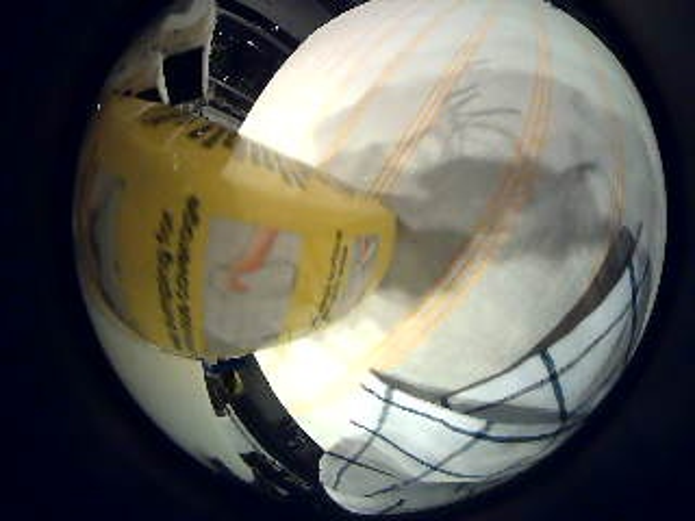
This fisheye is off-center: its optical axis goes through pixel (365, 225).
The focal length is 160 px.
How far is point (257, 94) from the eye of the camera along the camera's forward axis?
1.52 meters

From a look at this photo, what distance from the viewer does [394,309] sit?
3.11 inches

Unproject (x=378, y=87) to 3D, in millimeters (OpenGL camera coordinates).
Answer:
(8, 116, -126)

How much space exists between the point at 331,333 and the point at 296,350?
5.6 cm

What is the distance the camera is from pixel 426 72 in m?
0.10

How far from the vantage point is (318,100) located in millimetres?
185

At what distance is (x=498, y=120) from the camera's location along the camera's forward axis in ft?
0.23

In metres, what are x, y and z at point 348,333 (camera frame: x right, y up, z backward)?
(-0.014, -0.075, -0.089)

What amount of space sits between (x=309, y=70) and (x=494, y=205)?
418 millimetres

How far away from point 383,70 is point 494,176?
0.15m

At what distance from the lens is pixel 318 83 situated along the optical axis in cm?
20.7

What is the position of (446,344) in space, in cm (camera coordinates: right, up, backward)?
(3.6, -6.2, -6.1)

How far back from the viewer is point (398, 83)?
0.378 ft

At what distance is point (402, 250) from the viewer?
3.33 inches

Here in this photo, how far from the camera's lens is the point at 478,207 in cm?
6.9

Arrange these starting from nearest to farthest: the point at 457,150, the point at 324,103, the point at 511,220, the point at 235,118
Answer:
the point at 511,220, the point at 457,150, the point at 324,103, the point at 235,118

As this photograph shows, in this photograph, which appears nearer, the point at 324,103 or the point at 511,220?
the point at 511,220

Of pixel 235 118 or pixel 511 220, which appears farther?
pixel 235 118

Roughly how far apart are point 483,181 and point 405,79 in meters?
0.11

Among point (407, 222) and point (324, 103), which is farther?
point (324, 103)

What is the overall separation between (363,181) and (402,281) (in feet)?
0.22

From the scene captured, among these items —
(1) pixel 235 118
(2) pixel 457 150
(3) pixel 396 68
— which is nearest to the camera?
(2) pixel 457 150

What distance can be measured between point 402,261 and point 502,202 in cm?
5.7
